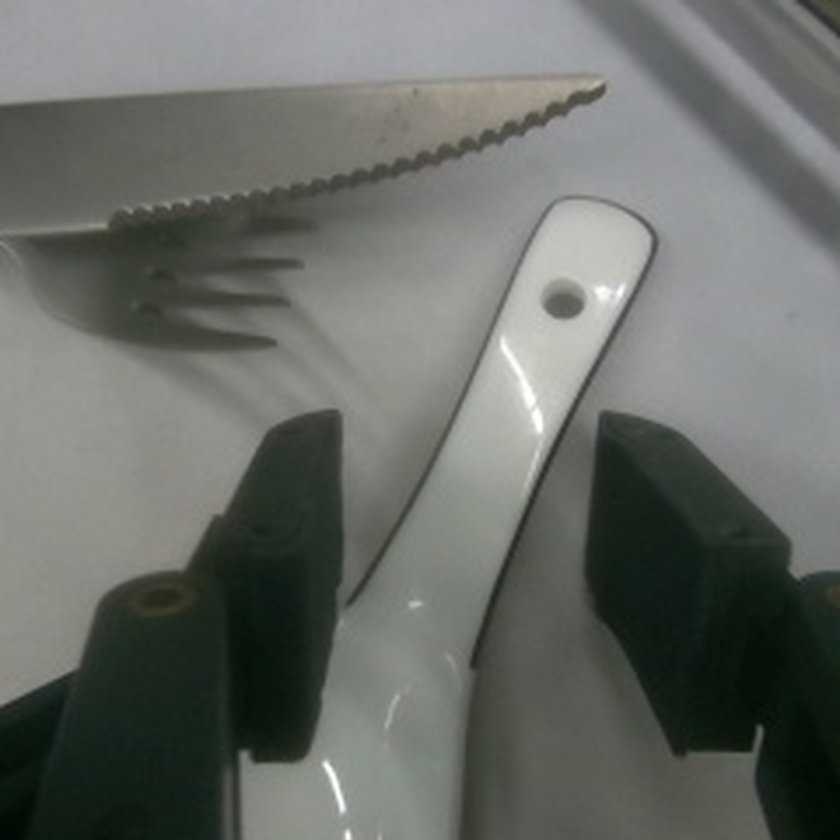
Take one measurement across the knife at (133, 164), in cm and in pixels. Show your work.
Real size ≈ 1.8 cm
Opposite edges: (130, 99), (137, 221)
Size in pixels = √((137 - 130)² + (221 - 99)²) = 122 px
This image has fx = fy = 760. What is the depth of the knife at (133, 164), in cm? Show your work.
Depth = focal length · real size / size in pixels = 760 · 1.8 / 122 = 11.2 cm
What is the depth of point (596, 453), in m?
0.102
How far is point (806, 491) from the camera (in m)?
0.107
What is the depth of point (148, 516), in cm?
12.0
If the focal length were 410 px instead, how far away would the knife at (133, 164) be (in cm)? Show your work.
Depth = focal length · real size / size in pixels = 410 · 1.8 / 122 = 6.0 cm
